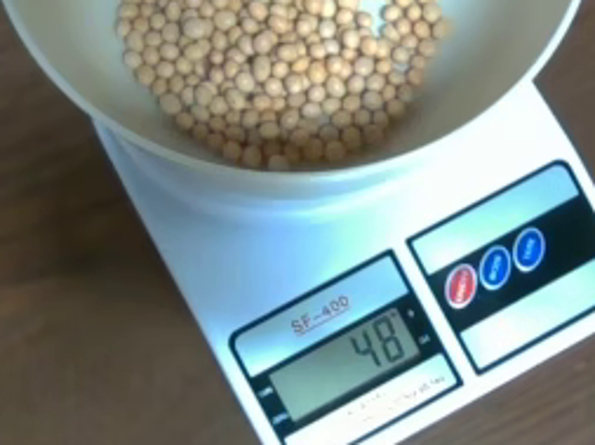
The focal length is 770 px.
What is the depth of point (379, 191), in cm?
27.6
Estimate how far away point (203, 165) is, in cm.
19.3
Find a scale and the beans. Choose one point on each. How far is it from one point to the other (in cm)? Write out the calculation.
Scale: pixel (436, 316), depth ~ 27.5 cm
Beans: pixel (273, 31), depth ~ 25.8 cm
Difference in the image plane ~ 11.2 cm
Depth difference = 27.5 - 25.8 = 1.7 cm
Straight-line distance = sqrt(difference in the image plane**2 + depth difference**2) = sqrt(11.2**2 + 1.7**2) = 11.3 cm
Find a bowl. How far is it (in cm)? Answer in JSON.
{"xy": [50, 31], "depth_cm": 21.7}
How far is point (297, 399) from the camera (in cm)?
26.9
